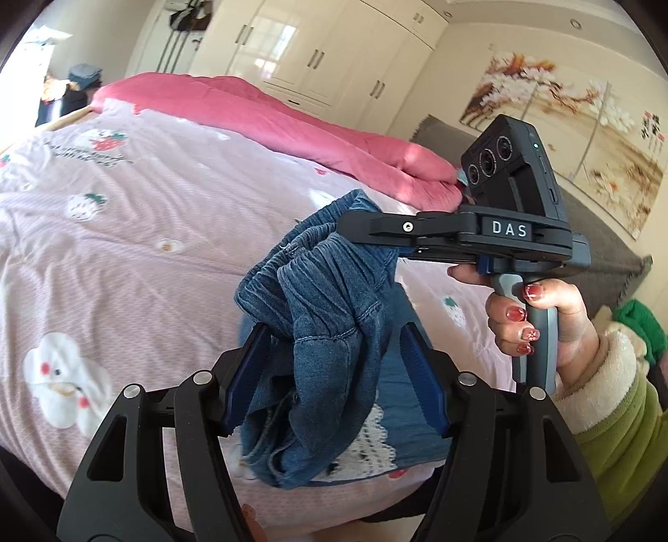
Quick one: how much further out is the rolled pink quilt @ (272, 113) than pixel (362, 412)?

Around 571 millimetres, I think.

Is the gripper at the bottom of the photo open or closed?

It's open.

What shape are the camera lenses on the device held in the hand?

The lenses are round.

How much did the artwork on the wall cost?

Can't tell from the photo.

